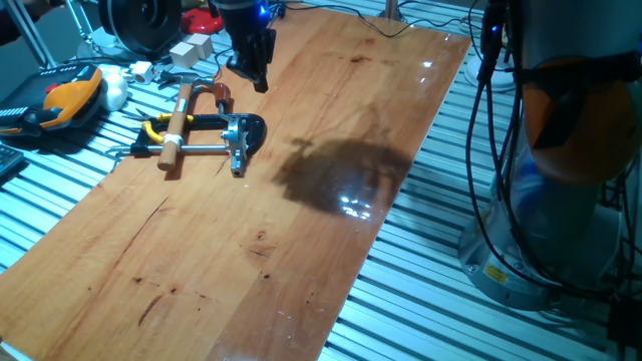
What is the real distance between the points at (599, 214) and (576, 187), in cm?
17.8
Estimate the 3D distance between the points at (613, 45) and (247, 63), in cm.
53.9
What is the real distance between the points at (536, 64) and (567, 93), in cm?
4.5
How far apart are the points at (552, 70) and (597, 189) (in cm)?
14.2
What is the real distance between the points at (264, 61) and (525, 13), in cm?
44.9
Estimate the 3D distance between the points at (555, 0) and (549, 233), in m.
0.33
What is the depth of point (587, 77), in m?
0.47
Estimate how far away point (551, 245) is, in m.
0.66
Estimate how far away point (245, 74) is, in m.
0.77
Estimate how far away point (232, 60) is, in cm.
74.7
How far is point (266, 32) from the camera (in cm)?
79.2
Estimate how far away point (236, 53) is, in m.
0.75
